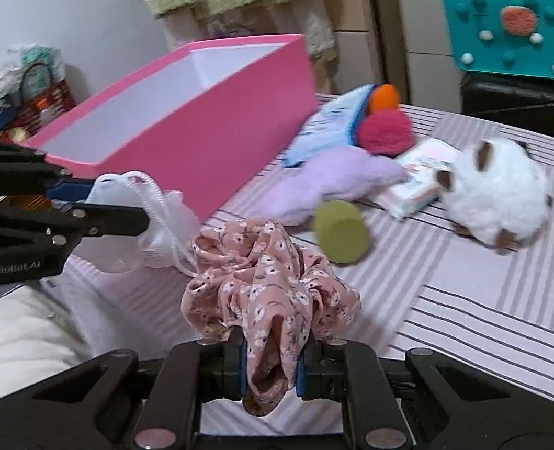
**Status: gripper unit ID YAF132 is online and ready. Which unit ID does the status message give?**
The unit ID is YAF132.

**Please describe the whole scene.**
A black gripper holds a bunched piece of pink floral fabric above a pale striped surface. Behind it are several soft-looking items in purple, olive green, red, orange and white, with a pink open container on the left. Another black device reaches in from the left edge, near a crumpled white item.

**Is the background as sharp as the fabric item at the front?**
No, the background is blurrier than the fabric item at the front.

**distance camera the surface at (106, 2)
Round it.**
1.25 m

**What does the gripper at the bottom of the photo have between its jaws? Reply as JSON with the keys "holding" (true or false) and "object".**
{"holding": true, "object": "pink fabric item with a small floral print"}

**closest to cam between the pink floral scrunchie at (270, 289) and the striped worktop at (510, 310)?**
the pink floral scrunchie

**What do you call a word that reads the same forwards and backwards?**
It is called a palindrome.

